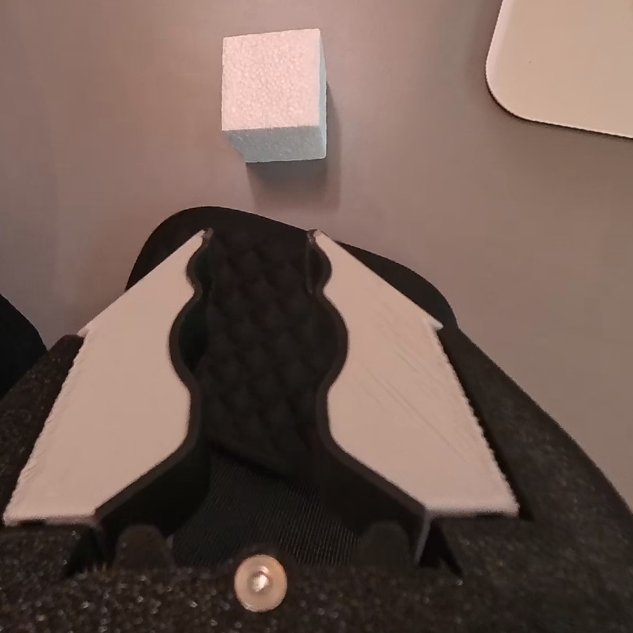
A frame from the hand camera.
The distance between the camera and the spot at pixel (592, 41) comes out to 25.2 cm.
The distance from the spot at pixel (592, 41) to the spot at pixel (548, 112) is 4.2 cm.
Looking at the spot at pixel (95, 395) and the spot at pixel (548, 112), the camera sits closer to the spot at pixel (95, 395).
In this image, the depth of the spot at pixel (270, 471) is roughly 26.0 cm.
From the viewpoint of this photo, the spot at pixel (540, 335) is 25.7 cm away.
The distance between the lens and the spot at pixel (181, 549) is 24.7 cm.
